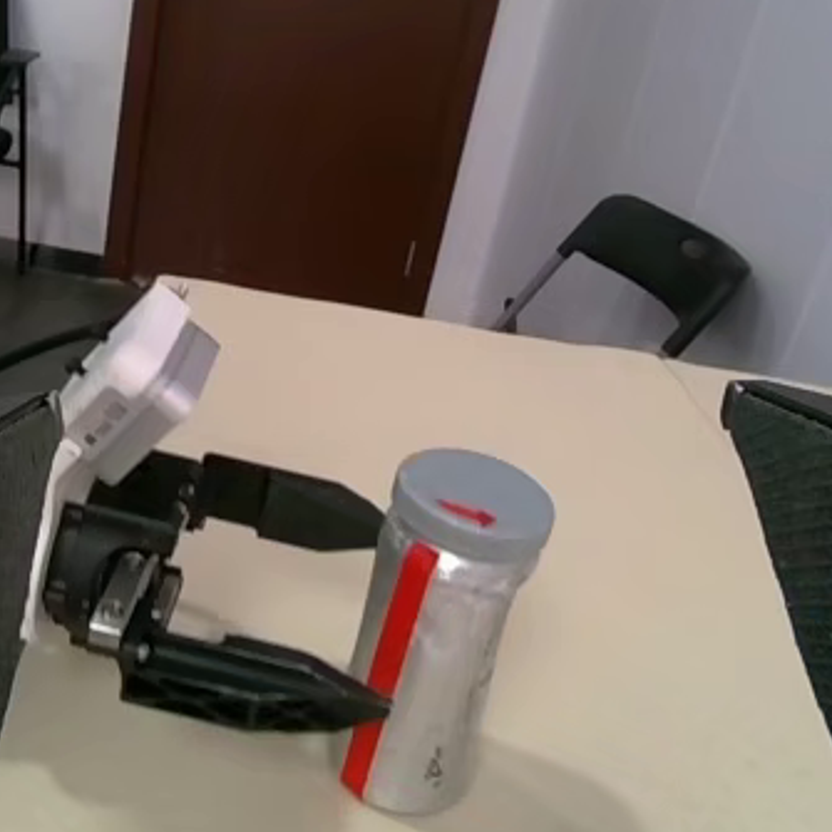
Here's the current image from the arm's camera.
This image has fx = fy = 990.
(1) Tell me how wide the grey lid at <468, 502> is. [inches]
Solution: Around 2.0 inches
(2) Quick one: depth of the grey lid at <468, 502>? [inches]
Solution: Around 11.9 inches
